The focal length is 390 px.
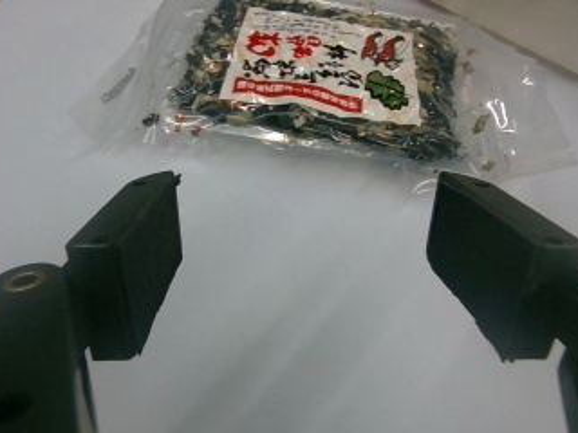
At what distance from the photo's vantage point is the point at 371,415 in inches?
6.32

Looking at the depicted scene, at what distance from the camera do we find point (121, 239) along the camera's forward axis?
0.236 ft

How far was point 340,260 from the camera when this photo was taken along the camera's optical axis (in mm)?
197

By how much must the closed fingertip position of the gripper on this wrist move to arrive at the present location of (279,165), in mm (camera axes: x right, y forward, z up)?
(-8, 118, 25)

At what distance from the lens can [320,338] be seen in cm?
17.5

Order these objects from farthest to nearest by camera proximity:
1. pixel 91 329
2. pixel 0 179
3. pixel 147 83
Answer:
pixel 147 83 → pixel 0 179 → pixel 91 329

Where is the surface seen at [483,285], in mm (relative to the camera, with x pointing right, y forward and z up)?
(43, 87, -15)

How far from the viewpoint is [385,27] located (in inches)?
11.23

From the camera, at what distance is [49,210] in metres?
0.195

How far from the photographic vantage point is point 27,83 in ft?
0.787

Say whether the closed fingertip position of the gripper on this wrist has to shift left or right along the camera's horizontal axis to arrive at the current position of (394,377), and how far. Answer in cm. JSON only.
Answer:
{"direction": "right", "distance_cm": 4.3}

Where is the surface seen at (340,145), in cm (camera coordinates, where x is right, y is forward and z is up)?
(2.8, 21.8, 3.9)

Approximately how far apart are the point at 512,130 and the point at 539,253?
0.216 m

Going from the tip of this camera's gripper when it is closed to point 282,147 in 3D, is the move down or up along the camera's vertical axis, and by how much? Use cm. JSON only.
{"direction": "up", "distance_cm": 3.4}

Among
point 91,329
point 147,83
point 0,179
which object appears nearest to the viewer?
point 91,329

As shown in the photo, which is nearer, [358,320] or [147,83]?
[358,320]

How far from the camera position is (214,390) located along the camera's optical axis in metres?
0.159

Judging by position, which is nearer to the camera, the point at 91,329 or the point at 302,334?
the point at 91,329

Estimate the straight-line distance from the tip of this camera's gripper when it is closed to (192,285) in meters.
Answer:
0.095

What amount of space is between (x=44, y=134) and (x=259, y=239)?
140mm

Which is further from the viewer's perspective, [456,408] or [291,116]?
[291,116]

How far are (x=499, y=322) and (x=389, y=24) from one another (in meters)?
0.265

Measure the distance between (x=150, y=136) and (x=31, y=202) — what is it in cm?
7.0

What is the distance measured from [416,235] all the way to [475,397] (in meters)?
0.080

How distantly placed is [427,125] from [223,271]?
14.4 centimetres

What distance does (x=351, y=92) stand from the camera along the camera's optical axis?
9.35 inches

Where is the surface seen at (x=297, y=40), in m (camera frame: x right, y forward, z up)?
(0.005, 0.261, 0.117)
